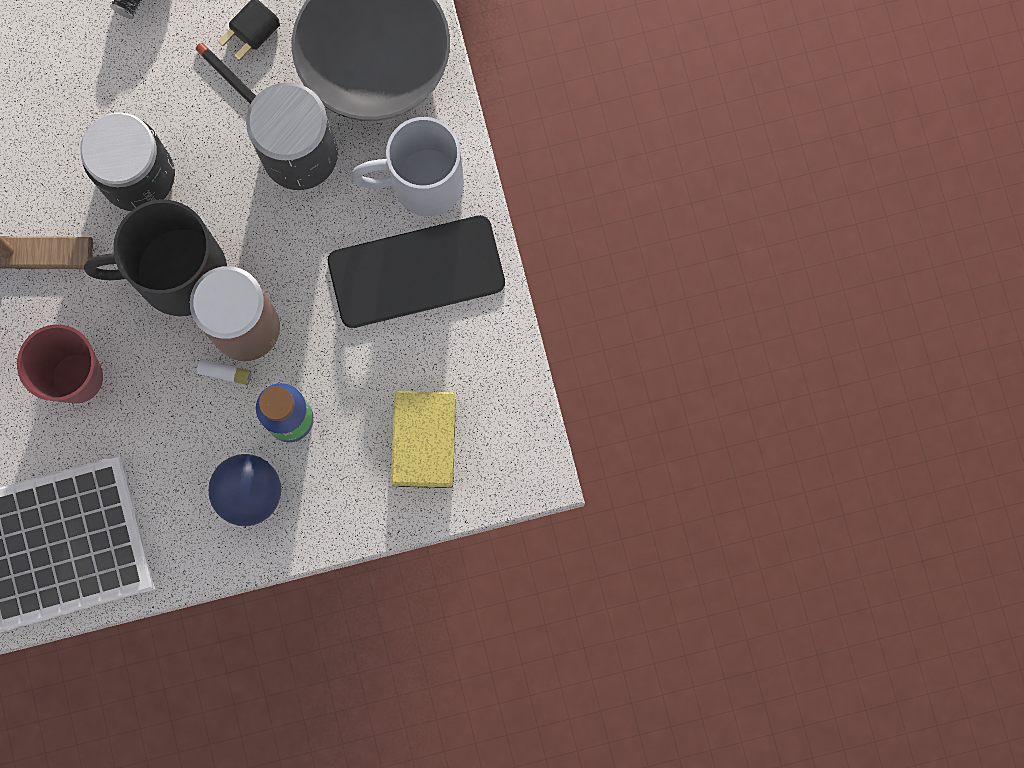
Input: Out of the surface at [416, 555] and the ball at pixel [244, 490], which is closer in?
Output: the ball at pixel [244, 490]
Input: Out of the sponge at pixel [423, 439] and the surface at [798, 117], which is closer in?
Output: the sponge at pixel [423, 439]
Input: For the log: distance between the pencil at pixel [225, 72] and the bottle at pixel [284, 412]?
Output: ~0.4 m
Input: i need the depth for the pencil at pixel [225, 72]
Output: ~1.8 m
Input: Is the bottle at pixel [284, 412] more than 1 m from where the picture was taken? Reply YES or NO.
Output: YES
